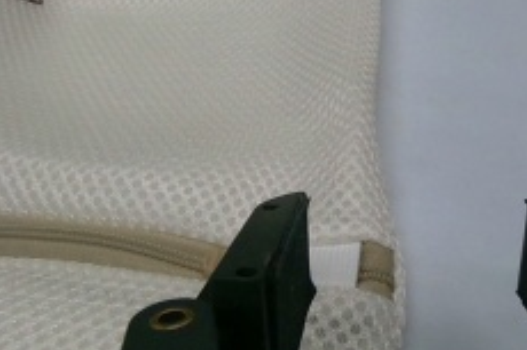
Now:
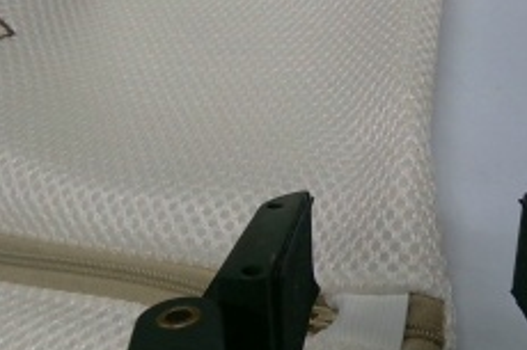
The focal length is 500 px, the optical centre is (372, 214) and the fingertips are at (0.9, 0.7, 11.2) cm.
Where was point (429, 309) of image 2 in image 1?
[380, 256]
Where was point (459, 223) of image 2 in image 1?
[402, 197]
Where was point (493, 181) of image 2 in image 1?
[431, 166]
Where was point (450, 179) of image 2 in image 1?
[392, 164]
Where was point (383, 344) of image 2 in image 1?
[339, 282]
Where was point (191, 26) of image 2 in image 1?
[147, 44]
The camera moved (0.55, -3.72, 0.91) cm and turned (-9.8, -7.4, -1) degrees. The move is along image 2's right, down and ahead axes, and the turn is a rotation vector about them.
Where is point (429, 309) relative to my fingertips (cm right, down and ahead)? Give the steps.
Same point in image 1: (380, 256)
Lens distortion: small
Without the rotation = (380, 256) rotated by (9.8, 7.4, 1) degrees = (445, 171)
Shift in y = 171 - 309 = -138 px
Pixels from centre = 171 - 214 = -43 px
Depth = (focal length · move down - pixels from centre · move ahead) / shift = (500 · (-3.72) - (-43) · 0.91) / (-138) = (-1860 - (-39.13)) / (-138) = -1820.87 / (-138) = 13.2 cm
Right of the camera = (x - centre x) · depth / focal length = (429 - 372) · 13.2 / 500 = 1.5 cm
Down from the camera = (y - centre y) · depth / focal length = (309 - 214) · 13.2 / 500 = 2.5 cm
Offset = (right, down, depth) - fingertips = (1.5, 2.5, 13.2) - (0.9, 0.7, 11.2) = (0.6, 1.8, 2.0) cm
Between the fingers? no
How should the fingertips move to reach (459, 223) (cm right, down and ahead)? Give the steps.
Same point in image 1: (402, 197)
Lens distortion: small
Without the rotation = (402, 197) rotated by (9.8, 7.4, 1) degrees = (470, 110)
Shift in y = 110 - 223 = -113 px
Pixels from centre = 110 - 214 = -104 px
Depth = (focal length · move down - pixels from centre · move ahead) / shift = (500 · (-3.72) - (-104) · 0.91) / (-113) = (-1860 - (-94.64)) / (-113) = -1765.36 / (-113) = 15.6 cm
Right of the camera = (x - centre x) · depth / focal length = (459 - 372) · 15.6 / 500 = 2.7 cm
Down from the camera = (y - centre y) · depth / focal length = (223 - 214) · 15.6 / 500 = 0.3 cm
Offset = (right, down, depth) - fingertips = (2.7, 0.3, 15.6) - (0.9, 0.7, 11.2) = (1.8, -0.4, 4.4) cm
Between the fingers? no
